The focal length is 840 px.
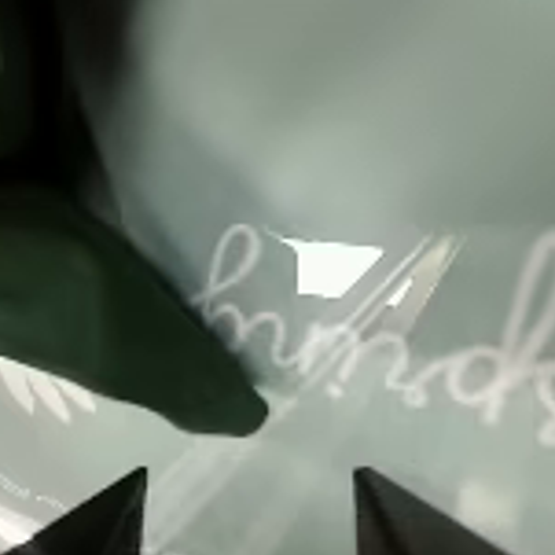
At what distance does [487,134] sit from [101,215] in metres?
0.11

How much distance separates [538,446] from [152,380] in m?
0.10

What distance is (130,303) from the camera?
221mm

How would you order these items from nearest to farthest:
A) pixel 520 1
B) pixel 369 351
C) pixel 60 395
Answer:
pixel 520 1 → pixel 369 351 → pixel 60 395

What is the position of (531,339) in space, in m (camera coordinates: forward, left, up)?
(0.166, -0.050, -0.012)

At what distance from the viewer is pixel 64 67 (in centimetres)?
19.9

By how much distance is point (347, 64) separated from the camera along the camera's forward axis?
0.507 ft

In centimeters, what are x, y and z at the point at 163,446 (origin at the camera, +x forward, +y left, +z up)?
(28.1, 3.9, -5.7)

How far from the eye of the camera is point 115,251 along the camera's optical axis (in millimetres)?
224

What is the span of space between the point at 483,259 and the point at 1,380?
22.7 cm

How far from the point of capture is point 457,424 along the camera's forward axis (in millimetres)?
193

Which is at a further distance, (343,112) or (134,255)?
(134,255)

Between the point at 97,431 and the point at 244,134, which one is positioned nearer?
the point at 244,134

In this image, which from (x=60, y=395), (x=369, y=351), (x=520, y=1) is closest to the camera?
(x=520, y=1)

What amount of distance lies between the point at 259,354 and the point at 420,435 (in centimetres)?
4.7

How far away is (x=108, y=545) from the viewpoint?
0.15 meters

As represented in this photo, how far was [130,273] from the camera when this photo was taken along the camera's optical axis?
22.3 cm

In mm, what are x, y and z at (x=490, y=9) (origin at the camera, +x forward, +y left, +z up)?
(134, -33, 41)

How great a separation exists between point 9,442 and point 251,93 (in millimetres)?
248

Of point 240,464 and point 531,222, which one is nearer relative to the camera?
point 531,222

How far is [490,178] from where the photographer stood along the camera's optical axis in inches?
5.96

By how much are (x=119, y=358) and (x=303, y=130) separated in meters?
0.09

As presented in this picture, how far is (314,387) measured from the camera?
0.21 meters
